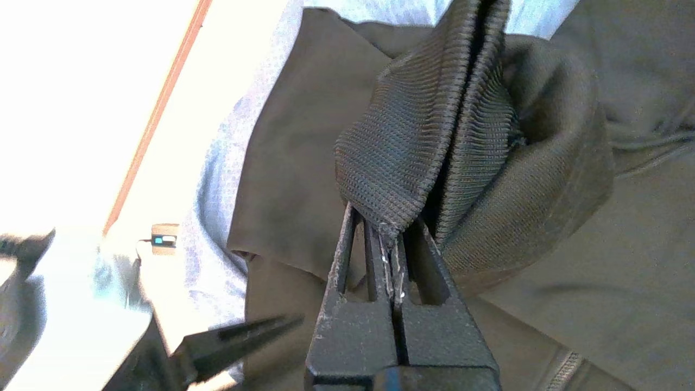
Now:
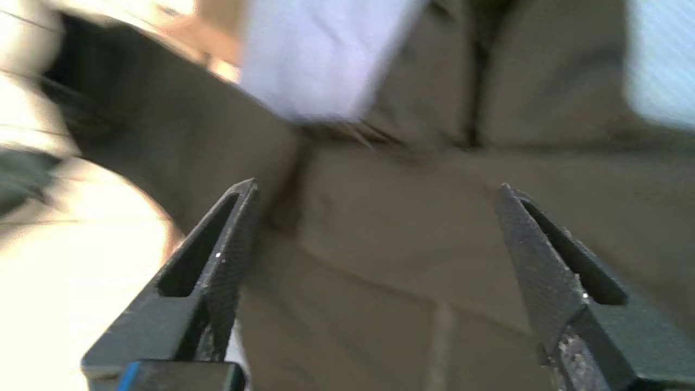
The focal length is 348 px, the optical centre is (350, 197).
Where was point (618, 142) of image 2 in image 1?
out of view
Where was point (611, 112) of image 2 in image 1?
out of view
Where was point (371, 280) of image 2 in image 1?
[481, 291]
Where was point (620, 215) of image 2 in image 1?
out of view
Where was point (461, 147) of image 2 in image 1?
out of view
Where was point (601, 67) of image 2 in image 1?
out of view
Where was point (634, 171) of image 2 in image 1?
out of view
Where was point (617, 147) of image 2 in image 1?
out of view
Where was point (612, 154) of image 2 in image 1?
out of view
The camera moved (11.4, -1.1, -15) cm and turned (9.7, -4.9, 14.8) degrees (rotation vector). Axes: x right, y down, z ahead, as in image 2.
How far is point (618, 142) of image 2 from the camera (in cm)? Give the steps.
In image 1: out of view, so can't triangulate
Depth ≈ 27.4 cm
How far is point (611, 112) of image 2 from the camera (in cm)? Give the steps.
In image 1: out of view, so can't triangulate
Depth ≈ 27.7 cm
